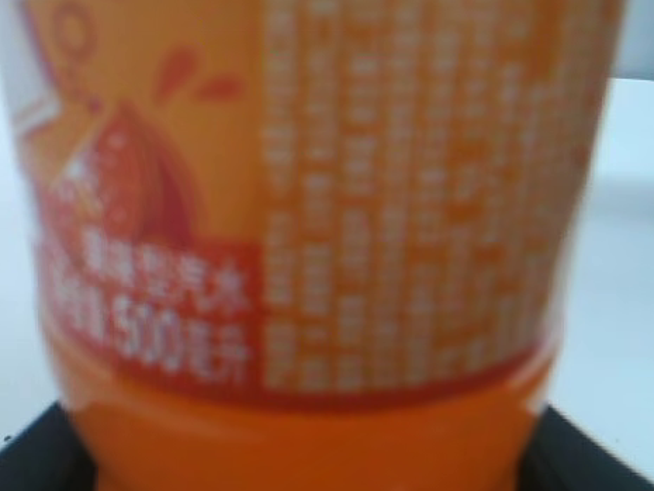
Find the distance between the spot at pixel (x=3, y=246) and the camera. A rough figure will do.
About 0.23 m

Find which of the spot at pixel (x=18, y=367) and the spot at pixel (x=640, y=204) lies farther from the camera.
The spot at pixel (x=640, y=204)

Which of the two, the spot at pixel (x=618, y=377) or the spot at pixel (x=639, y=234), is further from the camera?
The spot at pixel (x=639, y=234)

